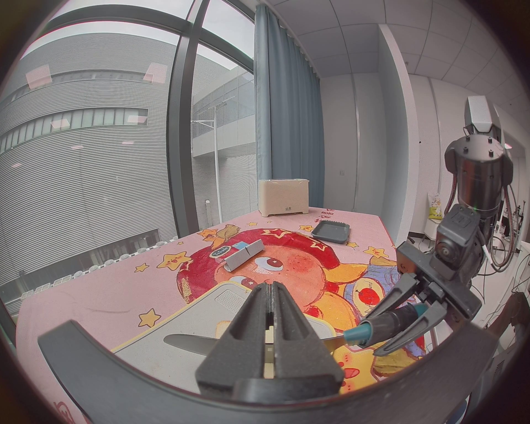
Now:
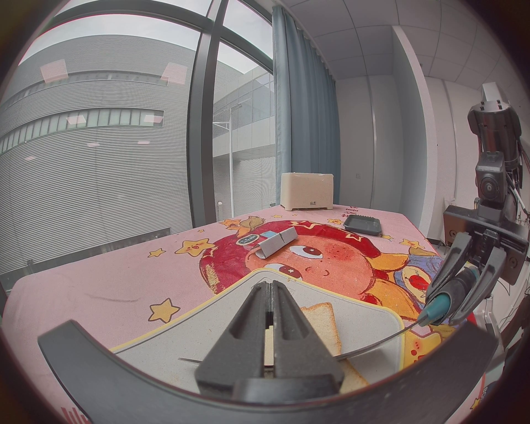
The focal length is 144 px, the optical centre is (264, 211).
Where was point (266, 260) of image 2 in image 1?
[231, 273]
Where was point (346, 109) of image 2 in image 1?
[330, 107]
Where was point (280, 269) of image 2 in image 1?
[242, 282]
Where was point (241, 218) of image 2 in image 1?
[218, 228]
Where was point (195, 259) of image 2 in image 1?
[174, 273]
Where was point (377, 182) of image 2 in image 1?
[360, 179]
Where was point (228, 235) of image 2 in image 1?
[204, 247]
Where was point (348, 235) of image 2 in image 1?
[313, 244]
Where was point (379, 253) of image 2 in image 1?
[338, 264]
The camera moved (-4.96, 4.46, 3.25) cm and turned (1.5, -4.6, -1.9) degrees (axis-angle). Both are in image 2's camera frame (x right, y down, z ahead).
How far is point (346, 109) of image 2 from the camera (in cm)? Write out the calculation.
In image 1: (330, 107)
Lens distortion: too large to triangulate
Depth ≈ 208.2 cm
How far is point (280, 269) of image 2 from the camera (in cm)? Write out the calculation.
In image 1: (242, 282)
Lens distortion: too large to triangulate
Depth ≈ 21.2 cm
